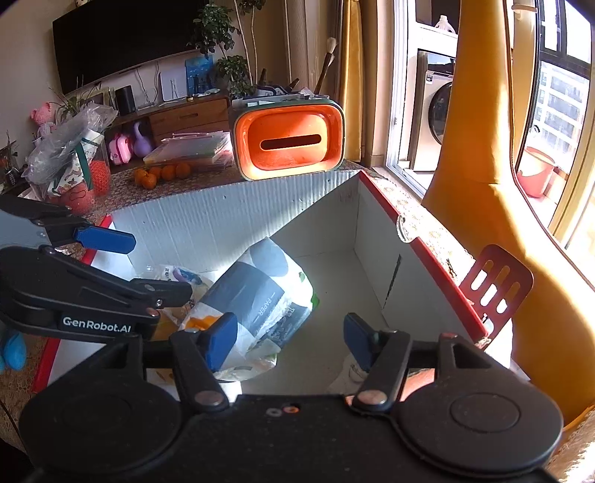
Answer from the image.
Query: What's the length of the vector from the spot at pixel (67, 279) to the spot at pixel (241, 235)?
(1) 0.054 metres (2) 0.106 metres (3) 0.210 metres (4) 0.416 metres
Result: 3
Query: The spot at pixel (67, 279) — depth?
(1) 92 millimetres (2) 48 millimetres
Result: 1
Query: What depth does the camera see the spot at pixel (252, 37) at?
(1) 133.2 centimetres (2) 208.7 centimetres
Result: 1
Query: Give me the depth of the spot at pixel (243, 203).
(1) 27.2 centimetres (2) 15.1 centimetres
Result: 1
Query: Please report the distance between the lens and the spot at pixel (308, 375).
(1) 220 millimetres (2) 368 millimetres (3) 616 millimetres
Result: 1
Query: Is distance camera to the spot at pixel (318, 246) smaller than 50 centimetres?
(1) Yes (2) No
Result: 1
